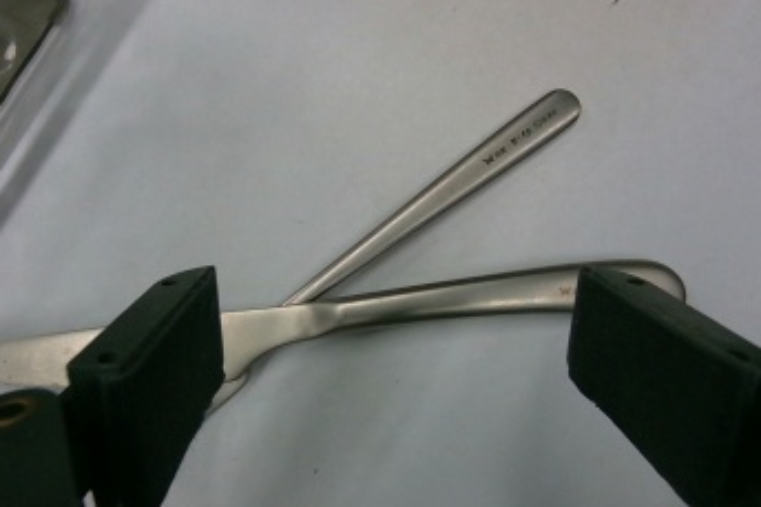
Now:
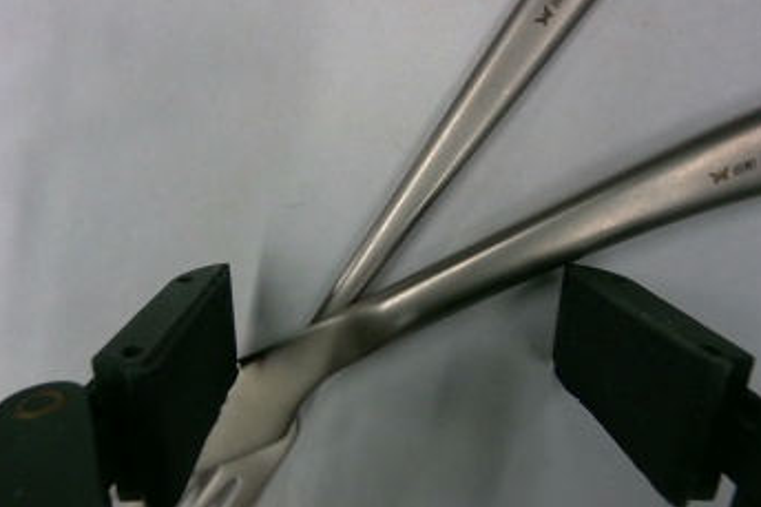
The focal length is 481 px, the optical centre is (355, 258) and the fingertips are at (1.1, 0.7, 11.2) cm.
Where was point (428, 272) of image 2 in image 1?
[375, 294]
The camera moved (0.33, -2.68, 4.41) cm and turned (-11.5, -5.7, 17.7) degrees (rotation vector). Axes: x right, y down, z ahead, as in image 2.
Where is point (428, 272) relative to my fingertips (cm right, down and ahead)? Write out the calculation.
In image 1: (375, 294)
Lens distortion: small
With the camera's turn undone = (375, 294) rotated by (11.5, 5.7, -17.7) degrees = (418, 183)
Parallax in y = 183 - 272 = -89 px
Pixels from centre = 183 - 258 = -75 px
Depth = (focal length * move down - pixels from centre * move ahead) / parallax = (481 * (-2.68) - (-75) * 4.41) / (-89) = (-1289.08 - (-330.75)) / (-89) = -958.33 / (-89) = 10.8 cm
Right of the camera = (x - centre x) * depth / focal length = (428 - 355) * 10.8 / 481 = 1.6 cm
Down from the camera = (y - centre y) * depth / focal length = (272 - 258) * 10.8 / 481 = 0.3 cm
From the fingertips = (right, down, depth) - fingertips = (1.6, 0.3, 10.8) - (1.1, 0.7, 11.2) = (0.5, -0.4, -0.4) cm
Is that point where the fingertips would close? yes
